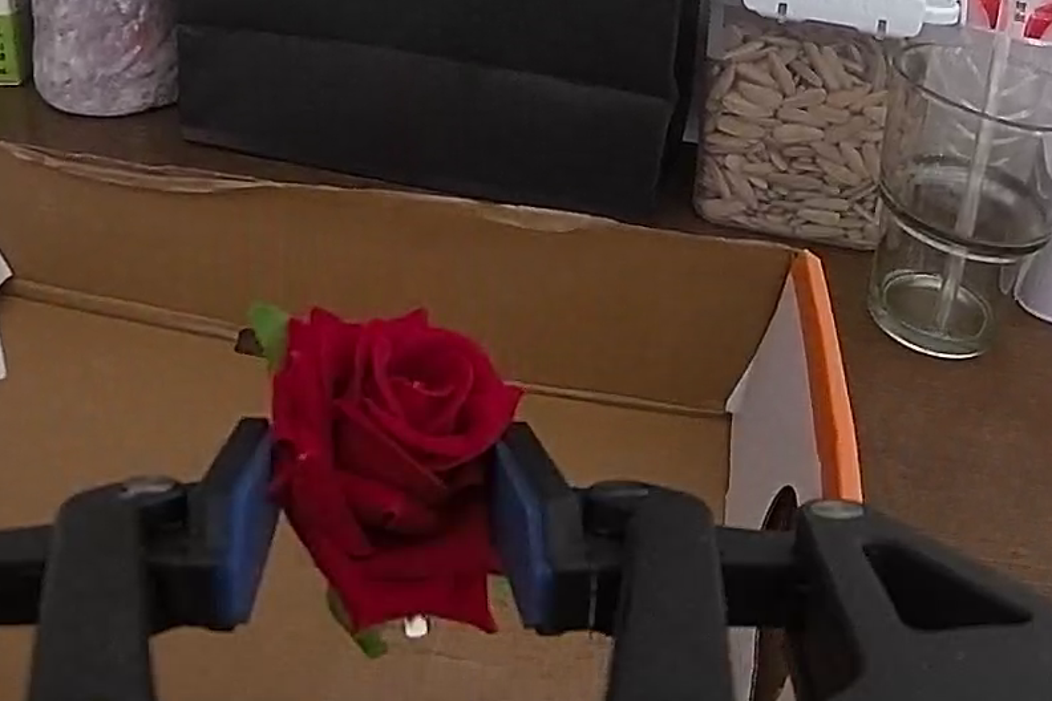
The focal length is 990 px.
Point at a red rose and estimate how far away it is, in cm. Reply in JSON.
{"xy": [391, 421], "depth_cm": 12.5}
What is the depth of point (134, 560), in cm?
8.0
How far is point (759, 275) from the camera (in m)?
0.294
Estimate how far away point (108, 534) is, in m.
0.084
